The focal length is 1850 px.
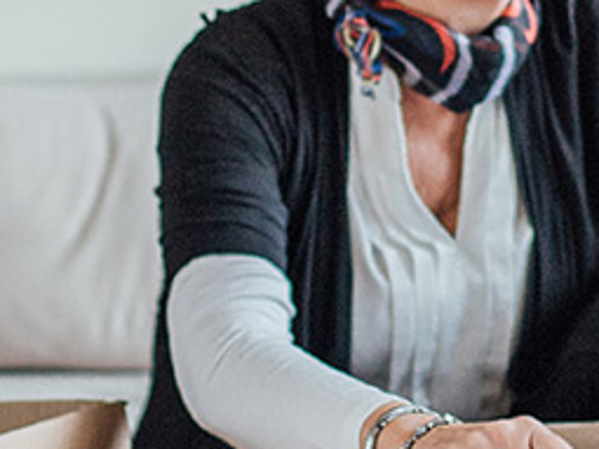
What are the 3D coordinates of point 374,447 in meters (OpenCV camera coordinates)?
(0.05, 0.15, 1.27)

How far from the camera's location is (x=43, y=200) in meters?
2.27

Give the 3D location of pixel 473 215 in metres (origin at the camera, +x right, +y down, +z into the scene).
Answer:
(0.15, -0.01, 1.59)

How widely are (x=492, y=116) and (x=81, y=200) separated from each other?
783mm

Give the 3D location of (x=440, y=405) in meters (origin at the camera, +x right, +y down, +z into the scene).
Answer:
(0.12, 0.16, 1.60)

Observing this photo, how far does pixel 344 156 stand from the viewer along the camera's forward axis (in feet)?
5.24

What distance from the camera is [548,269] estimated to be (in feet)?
5.24

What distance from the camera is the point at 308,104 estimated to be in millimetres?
1586

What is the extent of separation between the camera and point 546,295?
1.60 metres

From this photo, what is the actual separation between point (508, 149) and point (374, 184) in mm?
125

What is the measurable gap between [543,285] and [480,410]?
4.8 inches

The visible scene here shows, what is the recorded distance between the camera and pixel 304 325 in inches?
62.1

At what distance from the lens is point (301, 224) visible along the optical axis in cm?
159

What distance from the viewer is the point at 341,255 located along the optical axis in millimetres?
1574

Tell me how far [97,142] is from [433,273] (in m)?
0.82

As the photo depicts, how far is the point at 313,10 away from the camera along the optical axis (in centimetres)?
164
